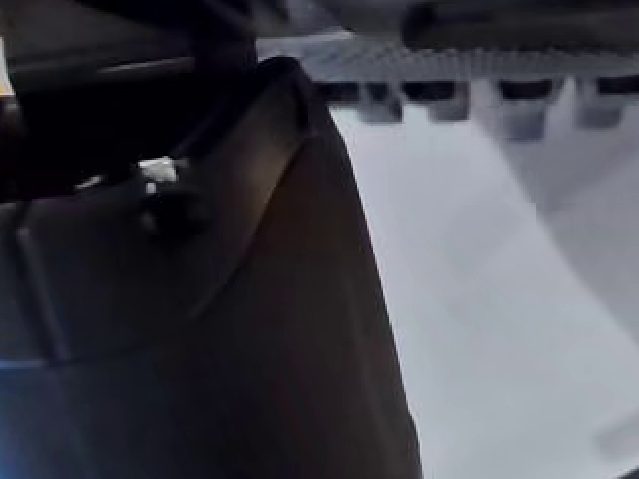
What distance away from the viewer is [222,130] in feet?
0.211

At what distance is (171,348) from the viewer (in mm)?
65

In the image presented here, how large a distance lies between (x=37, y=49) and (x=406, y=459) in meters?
0.074

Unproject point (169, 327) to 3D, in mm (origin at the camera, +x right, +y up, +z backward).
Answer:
(-14, -8, -65)

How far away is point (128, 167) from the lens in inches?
2.57

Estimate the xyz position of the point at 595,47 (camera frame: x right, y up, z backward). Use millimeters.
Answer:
(32, 22, -66)

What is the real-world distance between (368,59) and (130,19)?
2.8 centimetres

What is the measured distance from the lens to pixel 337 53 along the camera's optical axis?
0.244 feet

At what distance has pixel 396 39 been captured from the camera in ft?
0.226

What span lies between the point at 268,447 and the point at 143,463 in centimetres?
1.3

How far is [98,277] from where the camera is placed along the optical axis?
6.2cm

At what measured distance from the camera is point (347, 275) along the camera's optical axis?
8.3 centimetres

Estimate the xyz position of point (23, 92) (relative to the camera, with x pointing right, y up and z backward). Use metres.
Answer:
(-0.031, 0.016, -0.070)

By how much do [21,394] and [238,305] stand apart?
0.022m

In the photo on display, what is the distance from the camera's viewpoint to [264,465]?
7.5 cm

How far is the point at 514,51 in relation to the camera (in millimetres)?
69

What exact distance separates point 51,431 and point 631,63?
0.075 metres

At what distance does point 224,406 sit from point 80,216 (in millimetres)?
25
